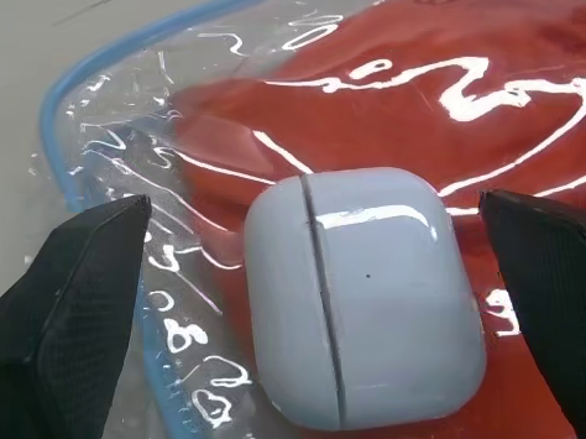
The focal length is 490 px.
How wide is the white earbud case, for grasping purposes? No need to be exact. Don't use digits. four centimetres
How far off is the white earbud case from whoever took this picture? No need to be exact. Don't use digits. nine centimetres
